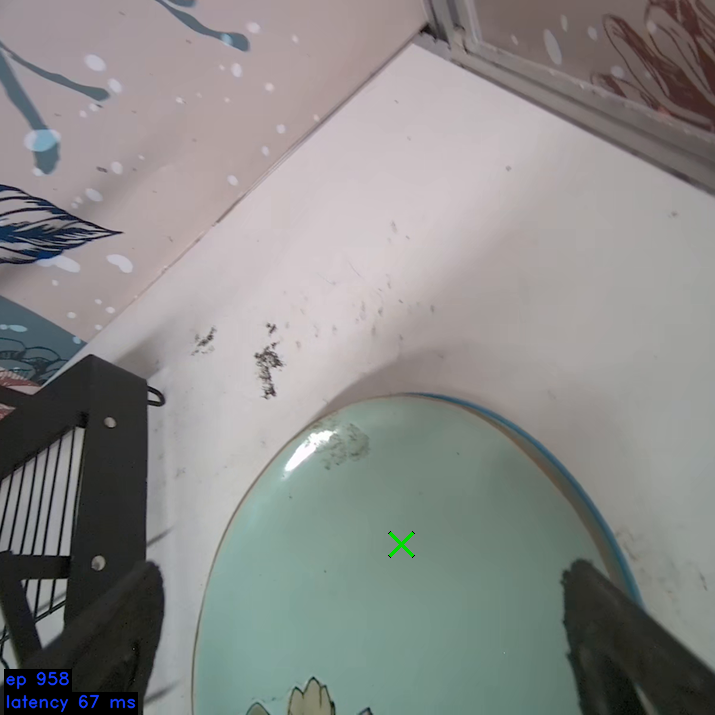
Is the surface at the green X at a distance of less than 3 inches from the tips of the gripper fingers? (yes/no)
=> no
